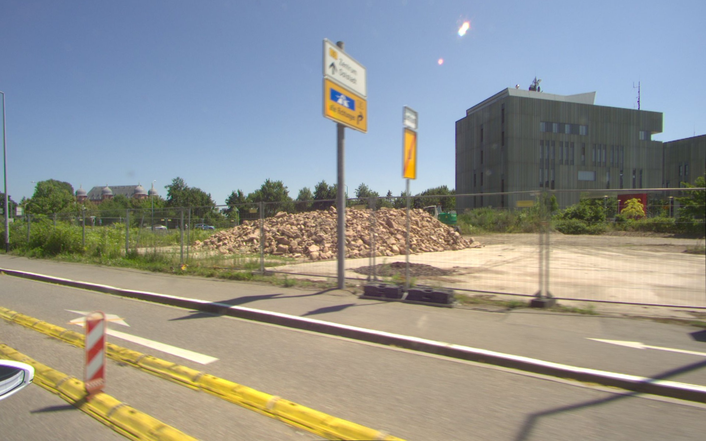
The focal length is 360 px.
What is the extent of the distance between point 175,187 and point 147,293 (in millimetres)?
72613

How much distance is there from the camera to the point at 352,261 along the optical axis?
14.2 m

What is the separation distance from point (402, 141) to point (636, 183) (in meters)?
88.7

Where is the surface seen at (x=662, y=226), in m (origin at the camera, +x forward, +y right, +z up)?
(38.39, 32.88, 0.12)

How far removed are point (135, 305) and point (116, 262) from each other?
7.06 meters

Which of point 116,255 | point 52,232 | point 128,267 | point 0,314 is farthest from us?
point 52,232

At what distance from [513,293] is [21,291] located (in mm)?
11892

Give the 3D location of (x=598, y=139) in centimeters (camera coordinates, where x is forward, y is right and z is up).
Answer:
(7119, 4841, 1655)

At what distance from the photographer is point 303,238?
16908 millimetres

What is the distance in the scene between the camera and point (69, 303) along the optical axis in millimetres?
7736

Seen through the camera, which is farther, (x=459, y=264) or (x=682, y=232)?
(x=682, y=232)

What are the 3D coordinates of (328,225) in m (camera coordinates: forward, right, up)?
(17.44, -1.22, 0.09)

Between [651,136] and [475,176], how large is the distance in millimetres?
36996

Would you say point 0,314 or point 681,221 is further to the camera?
point 681,221

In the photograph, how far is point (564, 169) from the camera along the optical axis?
226ft

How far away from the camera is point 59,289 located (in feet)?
30.9

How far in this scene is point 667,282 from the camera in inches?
370

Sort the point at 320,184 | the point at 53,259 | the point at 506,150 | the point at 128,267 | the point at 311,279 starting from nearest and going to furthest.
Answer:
1. the point at 311,279
2. the point at 128,267
3. the point at 53,259
4. the point at 506,150
5. the point at 320,184

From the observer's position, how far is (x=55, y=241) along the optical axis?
1730 cm

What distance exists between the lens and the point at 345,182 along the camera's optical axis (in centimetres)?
782

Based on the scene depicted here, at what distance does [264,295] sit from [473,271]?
6.79 meters

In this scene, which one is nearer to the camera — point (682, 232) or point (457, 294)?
point (457, 294)

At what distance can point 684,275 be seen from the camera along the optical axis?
10600 millimetres
